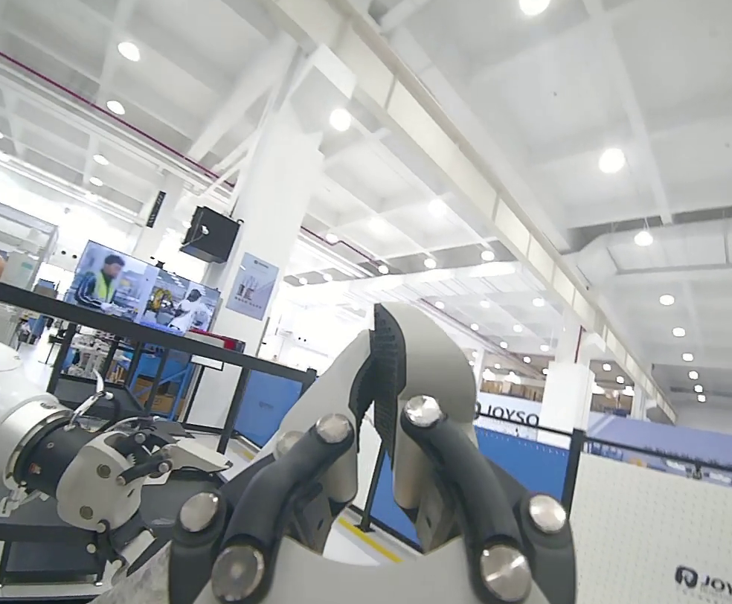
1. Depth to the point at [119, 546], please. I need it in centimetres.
27.7 centimetres
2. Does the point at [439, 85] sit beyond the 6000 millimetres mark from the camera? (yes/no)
No
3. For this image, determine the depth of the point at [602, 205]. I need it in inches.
148.4 inches
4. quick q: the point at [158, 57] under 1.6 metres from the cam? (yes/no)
No
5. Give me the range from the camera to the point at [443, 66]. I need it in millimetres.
3071 millimetres
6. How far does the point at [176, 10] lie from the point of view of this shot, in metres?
3.213 metres
